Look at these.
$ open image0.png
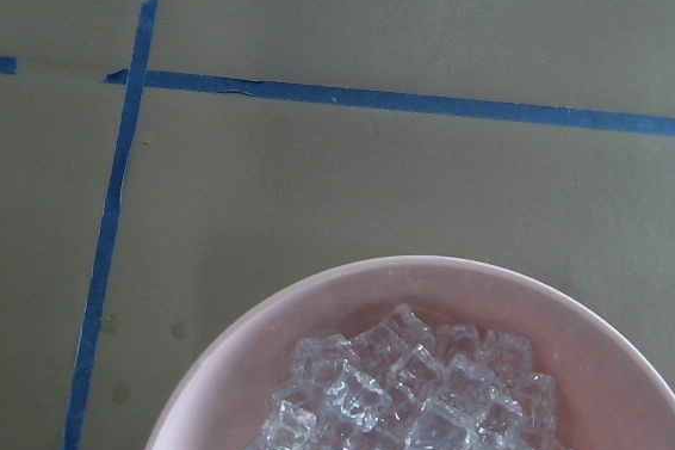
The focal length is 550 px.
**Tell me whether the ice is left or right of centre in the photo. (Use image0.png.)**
right

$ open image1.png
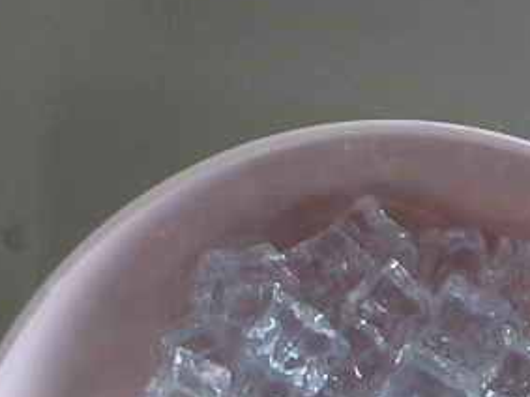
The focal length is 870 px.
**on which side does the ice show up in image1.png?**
right

